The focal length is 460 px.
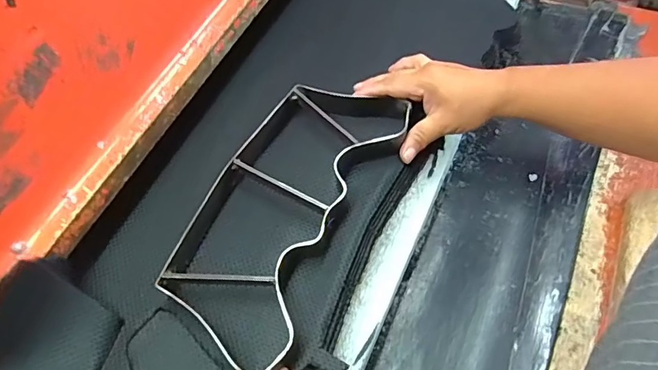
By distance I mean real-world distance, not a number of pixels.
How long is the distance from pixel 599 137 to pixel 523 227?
11.4cm

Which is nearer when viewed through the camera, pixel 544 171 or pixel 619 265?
pixel 619 265

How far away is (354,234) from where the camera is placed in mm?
433

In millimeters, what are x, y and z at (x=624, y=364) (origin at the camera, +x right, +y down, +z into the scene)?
(159, 97, 244)

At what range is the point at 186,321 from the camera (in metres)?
0.402

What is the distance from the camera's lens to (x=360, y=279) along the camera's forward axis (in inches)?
17.22

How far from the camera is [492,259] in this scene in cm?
46.6

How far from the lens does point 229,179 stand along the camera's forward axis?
47.4 cm

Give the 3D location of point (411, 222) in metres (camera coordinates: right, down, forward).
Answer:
(0.084, 0.038, 0.466)

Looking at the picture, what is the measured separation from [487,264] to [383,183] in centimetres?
13.3

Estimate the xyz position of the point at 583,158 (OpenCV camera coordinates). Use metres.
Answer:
(0.272, -0.028, 0.489)

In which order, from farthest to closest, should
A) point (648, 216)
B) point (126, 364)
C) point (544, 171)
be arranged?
point (544, 171) > point (648, 216) > point (126, 364)

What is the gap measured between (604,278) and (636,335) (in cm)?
21.1

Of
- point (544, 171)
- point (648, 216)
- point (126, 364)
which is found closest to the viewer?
point (126, 364)

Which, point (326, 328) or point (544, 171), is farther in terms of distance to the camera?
point (544, 171)

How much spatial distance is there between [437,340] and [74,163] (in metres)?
0.361

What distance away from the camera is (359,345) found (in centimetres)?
40.7

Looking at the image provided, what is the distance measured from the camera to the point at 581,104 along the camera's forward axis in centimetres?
42.0

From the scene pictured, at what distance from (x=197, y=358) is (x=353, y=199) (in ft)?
0.650

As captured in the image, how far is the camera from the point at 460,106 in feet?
1.466

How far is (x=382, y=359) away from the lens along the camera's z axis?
0.432 metres

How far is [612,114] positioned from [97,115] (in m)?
0.461

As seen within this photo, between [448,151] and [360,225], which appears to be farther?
[448,151]
